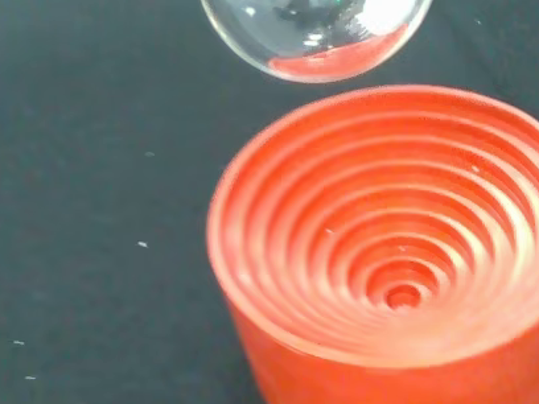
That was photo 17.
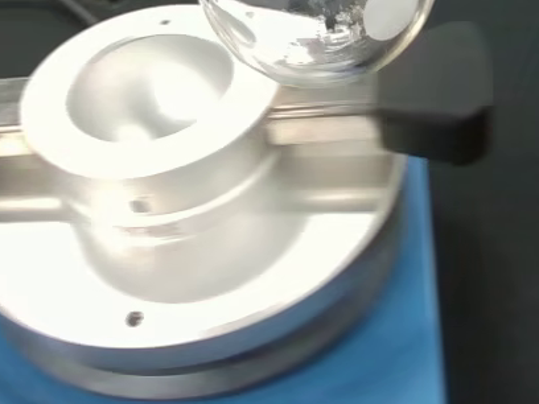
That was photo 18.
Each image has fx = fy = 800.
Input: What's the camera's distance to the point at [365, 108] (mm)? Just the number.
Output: 221
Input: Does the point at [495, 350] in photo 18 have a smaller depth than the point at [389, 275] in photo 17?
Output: Nope.
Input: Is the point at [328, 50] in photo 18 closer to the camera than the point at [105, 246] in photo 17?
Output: Yep.
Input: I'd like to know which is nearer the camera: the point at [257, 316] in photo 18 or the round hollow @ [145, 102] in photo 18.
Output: point at [257, 316] in photo 18
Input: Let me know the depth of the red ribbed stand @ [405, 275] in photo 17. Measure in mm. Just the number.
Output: 237
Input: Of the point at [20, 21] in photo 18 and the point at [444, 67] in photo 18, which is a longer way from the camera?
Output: point at [20, 21] in photo 18
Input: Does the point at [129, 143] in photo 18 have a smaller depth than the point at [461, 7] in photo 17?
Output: Yep.
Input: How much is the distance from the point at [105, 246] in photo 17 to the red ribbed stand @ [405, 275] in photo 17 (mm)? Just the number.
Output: 111
